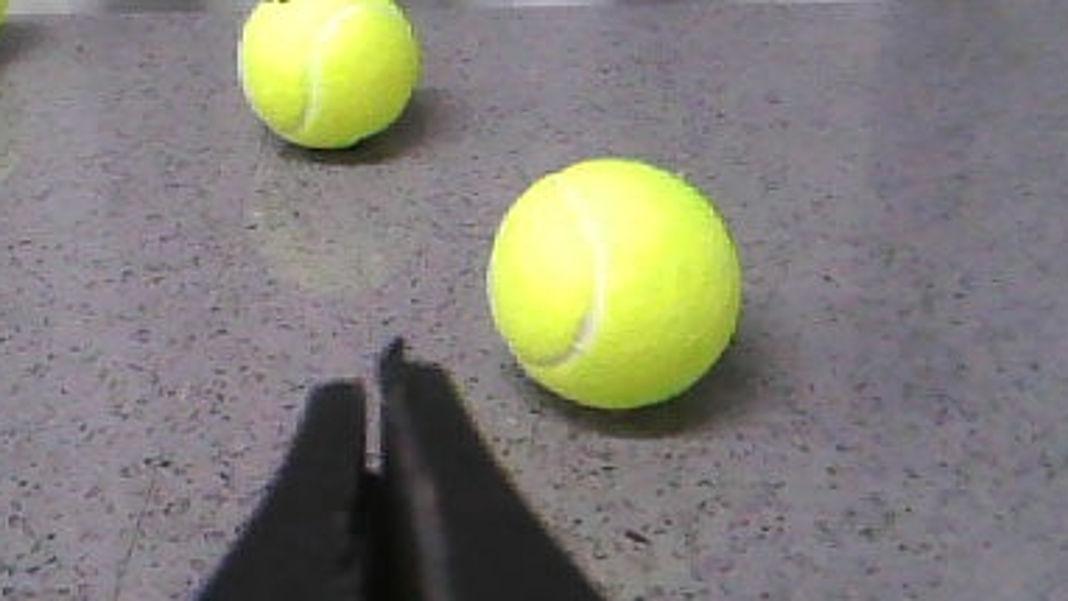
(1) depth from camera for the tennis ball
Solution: Around 351 millimeters.
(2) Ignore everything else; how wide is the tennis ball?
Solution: Around 67 millimeters.
